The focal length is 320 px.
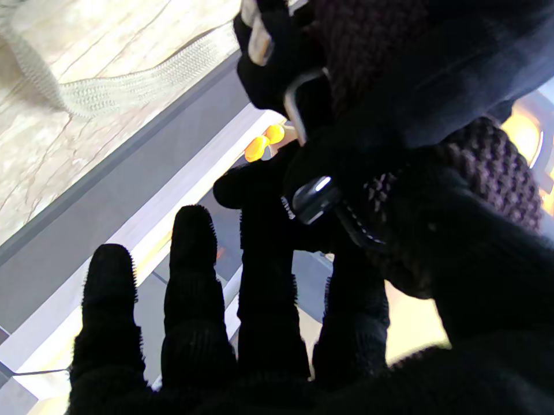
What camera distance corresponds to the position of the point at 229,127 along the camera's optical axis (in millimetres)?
510

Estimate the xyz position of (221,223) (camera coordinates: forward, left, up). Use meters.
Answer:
(0.442, 0.079, -0.022)

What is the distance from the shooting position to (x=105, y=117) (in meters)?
0.34

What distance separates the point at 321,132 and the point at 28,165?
0.31m

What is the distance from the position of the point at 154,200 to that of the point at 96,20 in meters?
0.24

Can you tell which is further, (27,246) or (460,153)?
(27,246)

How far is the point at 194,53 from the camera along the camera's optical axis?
38.3cm

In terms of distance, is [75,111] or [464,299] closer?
[464,299]

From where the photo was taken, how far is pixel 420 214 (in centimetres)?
7.6

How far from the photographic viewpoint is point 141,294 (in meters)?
0.38

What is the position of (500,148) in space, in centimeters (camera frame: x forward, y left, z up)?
(9.8, -6.6, 1.7)

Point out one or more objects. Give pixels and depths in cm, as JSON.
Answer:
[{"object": "metal buckle", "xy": [311, 199], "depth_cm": 9.3}]

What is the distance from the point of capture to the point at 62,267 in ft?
1.18

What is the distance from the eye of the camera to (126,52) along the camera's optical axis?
282mm

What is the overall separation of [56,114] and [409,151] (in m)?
0.29

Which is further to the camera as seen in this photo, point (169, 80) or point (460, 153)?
point (169, 80)

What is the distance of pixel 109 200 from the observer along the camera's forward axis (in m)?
0.41

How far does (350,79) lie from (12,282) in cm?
42.4
